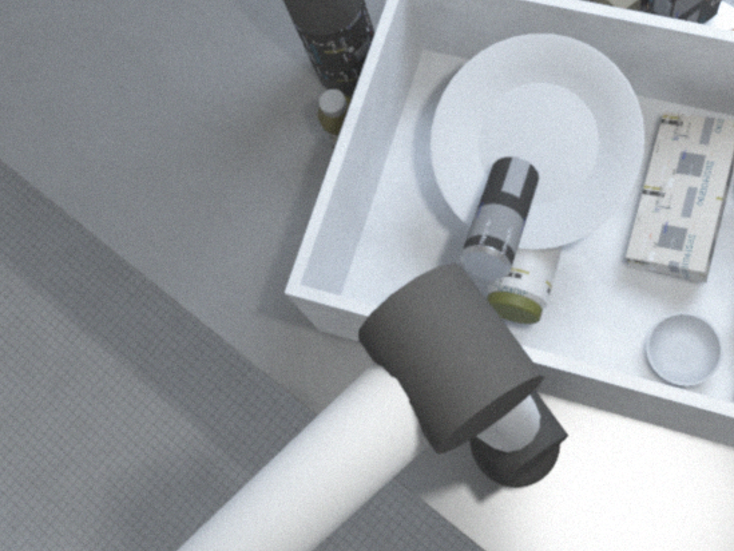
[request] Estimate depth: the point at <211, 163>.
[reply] ~1279mm
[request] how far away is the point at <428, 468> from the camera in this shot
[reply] ~1125mm
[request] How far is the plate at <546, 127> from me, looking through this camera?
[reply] ~1078mm
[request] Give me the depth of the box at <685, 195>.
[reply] ~1109mm
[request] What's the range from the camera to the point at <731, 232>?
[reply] ~1139mm
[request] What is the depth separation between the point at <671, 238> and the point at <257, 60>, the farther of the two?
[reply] ~211mm
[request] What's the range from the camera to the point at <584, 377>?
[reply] ~964mm
